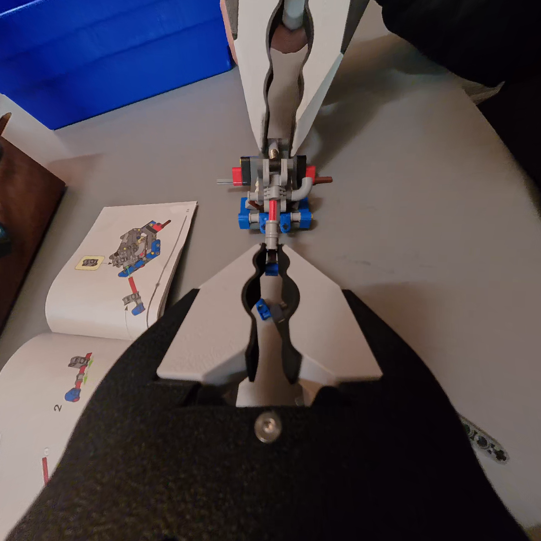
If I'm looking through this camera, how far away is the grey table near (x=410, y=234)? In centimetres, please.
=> 17.4 cm.
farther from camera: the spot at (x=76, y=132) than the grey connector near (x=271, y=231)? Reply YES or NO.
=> YES.
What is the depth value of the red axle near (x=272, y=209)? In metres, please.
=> 0.143 m.
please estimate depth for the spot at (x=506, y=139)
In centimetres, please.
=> 19.0 cm.
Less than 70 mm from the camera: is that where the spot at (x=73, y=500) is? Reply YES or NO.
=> YES.
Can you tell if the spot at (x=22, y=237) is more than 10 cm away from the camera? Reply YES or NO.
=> YES.
